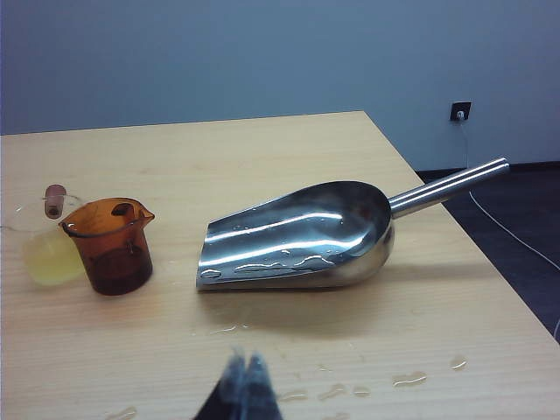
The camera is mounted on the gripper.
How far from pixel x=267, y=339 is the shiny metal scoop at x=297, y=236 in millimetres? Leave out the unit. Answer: 104
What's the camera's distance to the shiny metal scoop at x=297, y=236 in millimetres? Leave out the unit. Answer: 357
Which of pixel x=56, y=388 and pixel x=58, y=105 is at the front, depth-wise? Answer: pixel x=56, y=388
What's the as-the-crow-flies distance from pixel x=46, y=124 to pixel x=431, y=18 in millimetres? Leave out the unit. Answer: 1616
